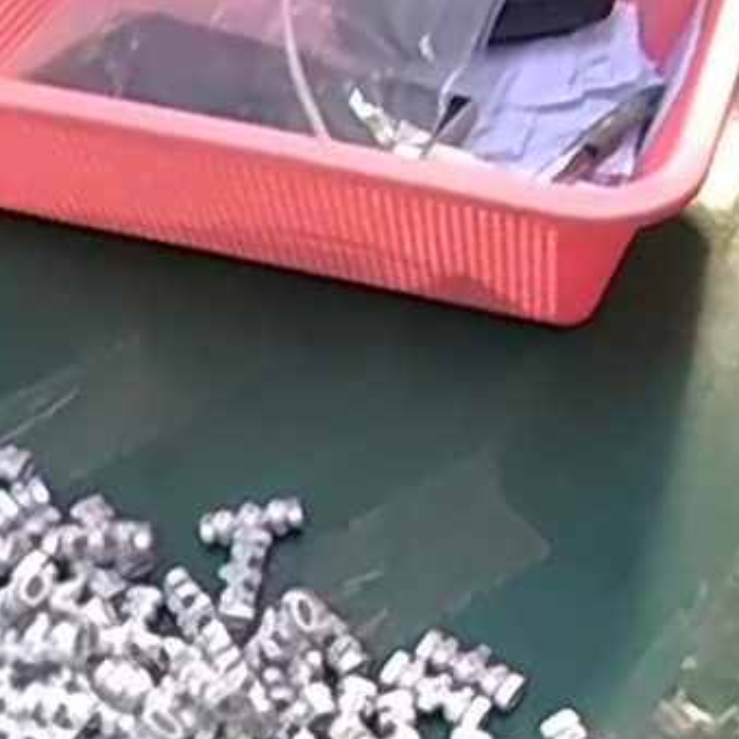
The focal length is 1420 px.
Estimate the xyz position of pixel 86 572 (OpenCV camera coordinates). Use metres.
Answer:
(-0.079, 0.057, 0.405)

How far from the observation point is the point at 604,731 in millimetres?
374

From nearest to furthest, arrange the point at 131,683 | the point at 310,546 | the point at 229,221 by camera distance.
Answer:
the point at 131,683 < the point at 310,546 < the point at 229,221

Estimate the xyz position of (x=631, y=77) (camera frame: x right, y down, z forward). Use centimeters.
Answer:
(9.8, -11.0, 52.7)

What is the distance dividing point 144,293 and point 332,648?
0.165 meters

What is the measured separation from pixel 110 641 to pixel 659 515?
0.165m

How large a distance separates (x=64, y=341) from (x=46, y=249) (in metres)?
0.045

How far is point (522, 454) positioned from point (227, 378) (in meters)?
0.100

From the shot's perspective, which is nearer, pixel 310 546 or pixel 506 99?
pixel 310 546

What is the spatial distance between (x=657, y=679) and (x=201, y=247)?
218 millimetres

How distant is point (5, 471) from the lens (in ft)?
1.425

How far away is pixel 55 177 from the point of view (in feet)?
1.594

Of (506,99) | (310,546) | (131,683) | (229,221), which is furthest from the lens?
(506,99)

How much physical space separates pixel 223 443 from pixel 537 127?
0.567 feet

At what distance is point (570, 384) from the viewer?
464 millimetres

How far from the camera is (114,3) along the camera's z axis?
0.601 m

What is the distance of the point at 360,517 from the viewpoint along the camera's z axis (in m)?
0.422

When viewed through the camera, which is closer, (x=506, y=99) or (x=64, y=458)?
(x=64, y=458)

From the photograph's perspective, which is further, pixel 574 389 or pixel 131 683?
pixel 574 389

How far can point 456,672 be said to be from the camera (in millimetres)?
381

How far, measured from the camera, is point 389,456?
0.443 m

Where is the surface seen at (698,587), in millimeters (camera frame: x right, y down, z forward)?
(95, 63, 407)

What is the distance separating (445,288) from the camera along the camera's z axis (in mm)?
469
